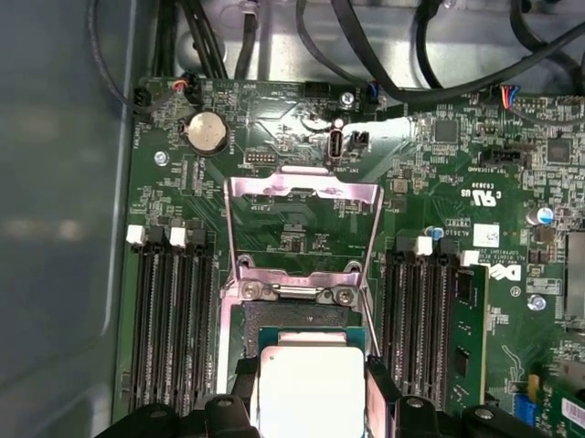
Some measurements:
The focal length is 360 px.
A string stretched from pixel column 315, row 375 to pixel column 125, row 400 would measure 10.3 cm.
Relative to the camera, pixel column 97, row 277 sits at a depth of 16.7 cm.
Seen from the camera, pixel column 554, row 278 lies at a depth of 18.2 cm.
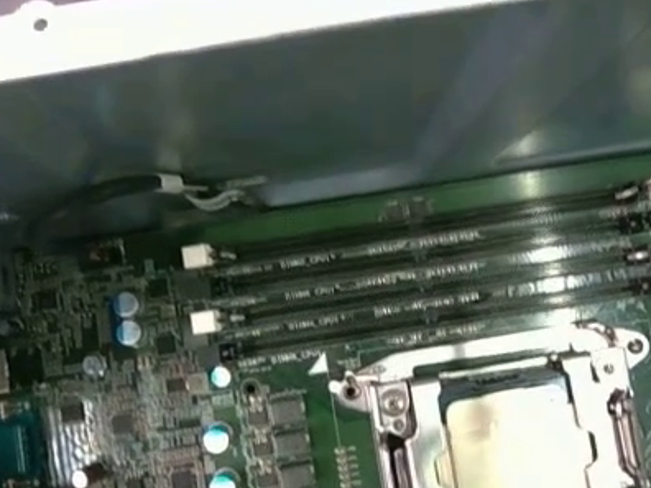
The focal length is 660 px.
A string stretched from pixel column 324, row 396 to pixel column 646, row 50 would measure 13.5 cm.
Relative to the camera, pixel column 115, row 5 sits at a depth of 6.9 cm.
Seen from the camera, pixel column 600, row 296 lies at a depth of 21.5 cm.
